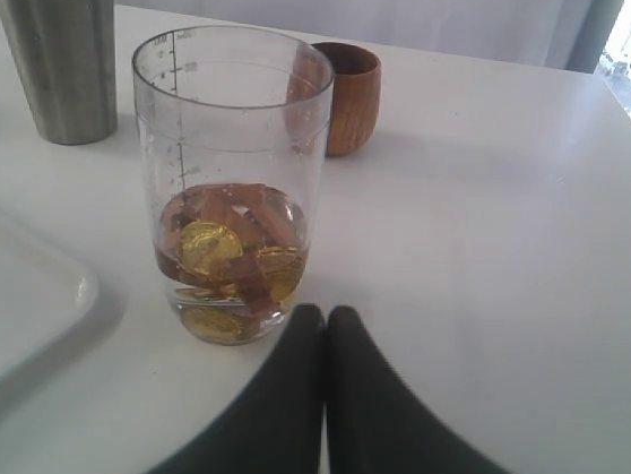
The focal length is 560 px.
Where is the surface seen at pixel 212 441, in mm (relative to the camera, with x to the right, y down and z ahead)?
(-13, 25, 70)

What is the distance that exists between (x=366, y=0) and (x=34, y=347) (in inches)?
23.26

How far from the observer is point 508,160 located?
1.663 ft

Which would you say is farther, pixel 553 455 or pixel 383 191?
pixel 383 191

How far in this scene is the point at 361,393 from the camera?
8.3 centimetres

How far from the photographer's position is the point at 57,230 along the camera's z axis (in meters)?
0.37

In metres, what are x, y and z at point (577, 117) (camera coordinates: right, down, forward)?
(0.280, -0.128, 0.593)

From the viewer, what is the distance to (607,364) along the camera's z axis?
332mm

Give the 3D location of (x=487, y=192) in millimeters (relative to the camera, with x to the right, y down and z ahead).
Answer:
(143, -37, 462)

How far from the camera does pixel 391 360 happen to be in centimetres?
31.9

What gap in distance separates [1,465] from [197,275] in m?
0.12

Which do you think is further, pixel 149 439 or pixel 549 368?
pixel 549 368

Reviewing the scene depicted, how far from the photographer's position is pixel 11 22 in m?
0.38

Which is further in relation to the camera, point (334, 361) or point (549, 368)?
point (549, 368)

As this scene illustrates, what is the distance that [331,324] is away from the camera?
0.11 meters

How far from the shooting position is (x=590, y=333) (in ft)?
1.15

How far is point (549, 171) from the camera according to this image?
0.50 meters

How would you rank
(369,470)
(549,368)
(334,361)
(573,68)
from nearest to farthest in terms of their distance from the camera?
(369,470) → (334,361) → (549,368) → (573,68)

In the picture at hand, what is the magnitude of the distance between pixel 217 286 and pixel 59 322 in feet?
0.34

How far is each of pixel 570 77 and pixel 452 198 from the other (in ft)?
1.14

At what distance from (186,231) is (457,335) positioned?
17.8 centimetres

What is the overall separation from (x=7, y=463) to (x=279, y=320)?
0.14 metres

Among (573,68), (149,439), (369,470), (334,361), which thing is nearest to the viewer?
(369,470)
